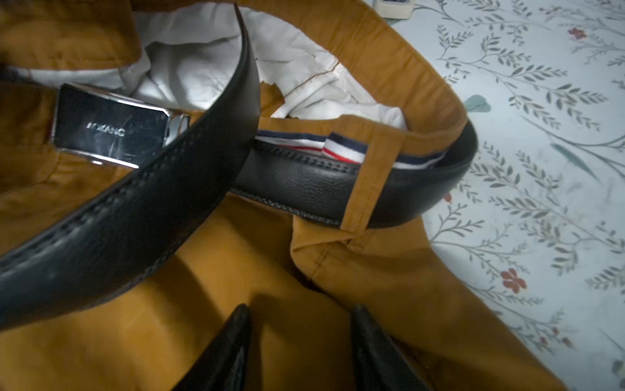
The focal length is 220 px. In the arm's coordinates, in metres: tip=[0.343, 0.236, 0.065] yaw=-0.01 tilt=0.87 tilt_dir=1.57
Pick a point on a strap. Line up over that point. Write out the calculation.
Strap: at (81, 249)
Where the gripper would land: (304, 308)
Gap right in the image ≈ -0.054 m
Gap up in the image ≈ 0.017 m
Image right, in the arm's axes = (cos(yaw), sin(yaw)) = (cos(-0.01), sin(-0.01)) = (1.000, -0.010)
Image up, in the arm's axes = (-sin(yaw), cos(yaw)) = (0.010, 1.000)
Move = gap right · image right + gap up · image up = -0.054 · (1.000, -0.010) + 0.017 · (0.010, 1.000) = (-0.054, 0.018) m
New position = tip + move = (0.343, 0.236) + (-0.054, 0.018) = (0.289, 0.254) m
Distance to move = √((-0.054)² + 0.018²) = 0.057 m
Lined up before the move (within 0.02 m)? 0.057 ≥ 0.02, so no
